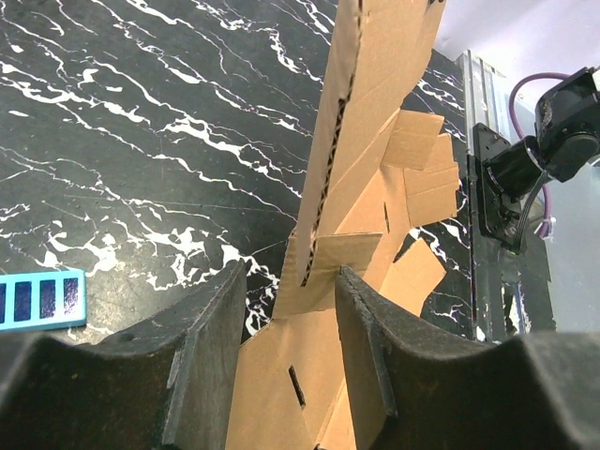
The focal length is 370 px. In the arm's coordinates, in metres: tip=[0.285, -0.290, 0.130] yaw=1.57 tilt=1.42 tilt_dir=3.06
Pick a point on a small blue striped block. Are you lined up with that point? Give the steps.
Small blue striped block: at (37, 300)
Going straight down, the gripper lands at: (288, 274)
Gap right in the image ≈ -0.098 m
Gap up in the image ≈ 0.005 m (measured in the arm's xy plane; from this camera angle, the point appears below the landing spot)
Image right, in the arm's axes = (cos(yaw), sin(yaw)) = (cos(1.57), sin(1.57)) = (0.001, 1.000)
Image up, in the arm's axes = (-sin(yaw), cos(yaw)) = (-1.000, 0.001)
Move = gap right * image right + gap up * image up = -0.098 * (0.001, 1.000) + 0.005 * (-1.000, 0.001) = (-0.005, -0.098) m
New position = tip + move = (0.285, -0.290) + (-0.005, -0.098) = (0.280, -0.388) m
Length of the move = sqrt((-0.005)^2 + (-0.098)^2) = 0.098 m
Lined up (within 0.02 m)? 0.098 >= 0.02, so no
